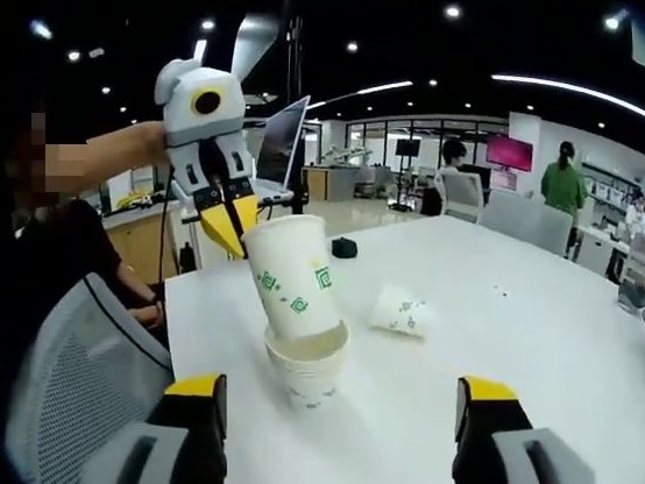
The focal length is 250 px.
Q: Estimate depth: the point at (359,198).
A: 525.2cm.
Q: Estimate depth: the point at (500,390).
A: 6.8cm.
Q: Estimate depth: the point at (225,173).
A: 20.5cm.
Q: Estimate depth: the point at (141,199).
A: 153.6cm.
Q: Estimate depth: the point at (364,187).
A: 511.1cm.
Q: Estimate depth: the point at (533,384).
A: 19.6cm.
